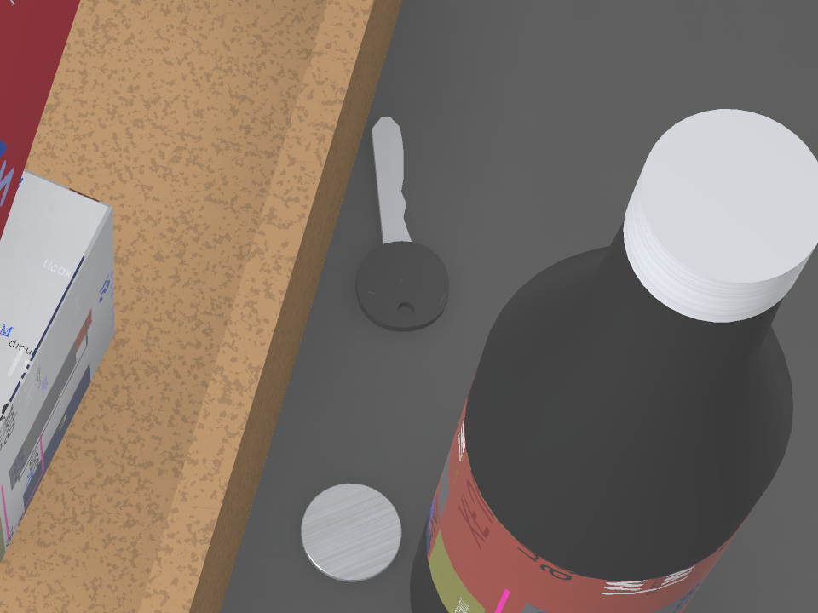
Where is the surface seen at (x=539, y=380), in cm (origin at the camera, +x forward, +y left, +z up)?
(50.8, -2.3, -1.3)

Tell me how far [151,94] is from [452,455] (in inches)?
6.44

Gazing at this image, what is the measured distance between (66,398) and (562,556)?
15.3 centimetres

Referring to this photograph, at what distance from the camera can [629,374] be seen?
1.592 ft

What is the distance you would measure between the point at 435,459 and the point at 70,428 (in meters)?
0.086

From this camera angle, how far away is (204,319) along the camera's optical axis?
67.4cm

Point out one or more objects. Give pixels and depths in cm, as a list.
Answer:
- bottle [631,392]: 49.0 cm

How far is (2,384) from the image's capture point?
0.581m

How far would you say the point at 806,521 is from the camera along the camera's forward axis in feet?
2.206

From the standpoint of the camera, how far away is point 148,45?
69.9cm

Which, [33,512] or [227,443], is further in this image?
[33,512]

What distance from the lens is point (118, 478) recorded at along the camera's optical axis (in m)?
0.657

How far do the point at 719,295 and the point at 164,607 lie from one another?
0.138 metres

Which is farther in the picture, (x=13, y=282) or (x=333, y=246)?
(x=333, y=246)

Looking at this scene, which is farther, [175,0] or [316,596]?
[175,0]

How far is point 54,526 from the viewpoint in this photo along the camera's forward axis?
2.138 feet

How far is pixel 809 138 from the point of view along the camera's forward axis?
0.710 meters

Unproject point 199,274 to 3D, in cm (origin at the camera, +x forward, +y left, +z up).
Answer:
(67.8, 5.0, 0.8)
